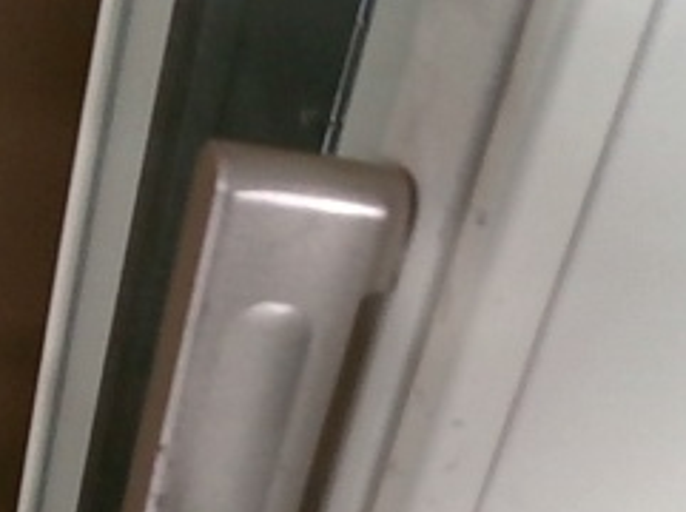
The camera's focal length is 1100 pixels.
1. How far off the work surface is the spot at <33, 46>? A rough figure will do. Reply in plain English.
Its height is 0.00 m.
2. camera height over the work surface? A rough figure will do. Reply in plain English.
It's 0.31 m up.
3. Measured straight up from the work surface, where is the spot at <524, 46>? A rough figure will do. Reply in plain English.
It's 0.20 m up.
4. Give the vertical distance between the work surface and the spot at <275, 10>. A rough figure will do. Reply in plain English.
It's 0.12 m up.
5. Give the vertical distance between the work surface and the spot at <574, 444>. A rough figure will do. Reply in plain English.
Its height is 0.21 m.
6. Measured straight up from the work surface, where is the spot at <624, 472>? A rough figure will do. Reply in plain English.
It's 0.21 m up.
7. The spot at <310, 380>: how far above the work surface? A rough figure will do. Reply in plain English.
It's 0.19 m up.
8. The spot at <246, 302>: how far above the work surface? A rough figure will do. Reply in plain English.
It's 0.19 m up.
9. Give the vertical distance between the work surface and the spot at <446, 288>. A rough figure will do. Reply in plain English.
Its height is 0.20 m.
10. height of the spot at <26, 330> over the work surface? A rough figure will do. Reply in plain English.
It's 0.00 m up.
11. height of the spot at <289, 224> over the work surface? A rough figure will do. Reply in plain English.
It's 0.19 m up.
